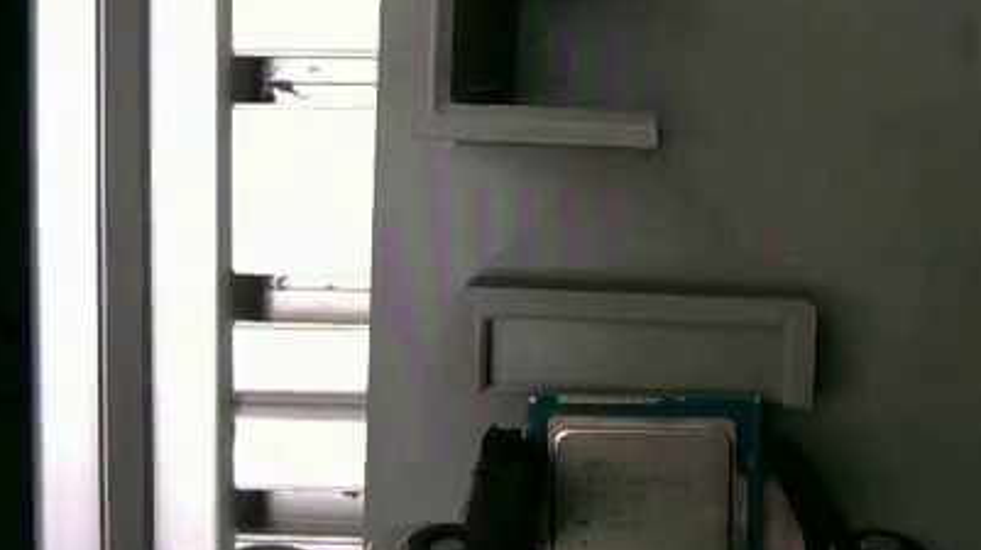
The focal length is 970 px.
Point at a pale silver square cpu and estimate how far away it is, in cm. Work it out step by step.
Pixel: (642, 485)
Opposite edges: (552, 515), (733, 518)
Size in pixels = sqrt((733 - 552)^2 + (518 - 515)^2) = 181 px
Physical size ≈ 2.9 cm
Depth = focal length * physical size / size in pixels = 970 * 2.9 / 181 = 15.5 cm
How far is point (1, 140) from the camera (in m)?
1.01
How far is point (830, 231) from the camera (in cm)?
16.8
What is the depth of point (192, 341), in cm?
17.9
